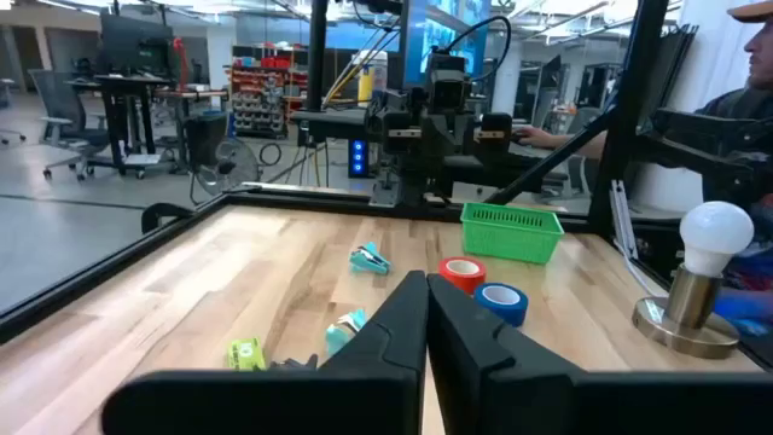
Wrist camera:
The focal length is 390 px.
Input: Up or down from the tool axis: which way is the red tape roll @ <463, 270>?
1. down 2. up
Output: 1. down
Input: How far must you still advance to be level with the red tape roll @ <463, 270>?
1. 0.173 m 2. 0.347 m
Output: 2. 0.347 m
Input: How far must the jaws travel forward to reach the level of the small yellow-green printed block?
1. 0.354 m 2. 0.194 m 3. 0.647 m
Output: 2. 0.194 m
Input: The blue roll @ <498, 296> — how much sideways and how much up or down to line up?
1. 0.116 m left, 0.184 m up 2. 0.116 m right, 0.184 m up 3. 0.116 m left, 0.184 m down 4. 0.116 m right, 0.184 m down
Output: 4. 0.116 m right, 0.184 m down
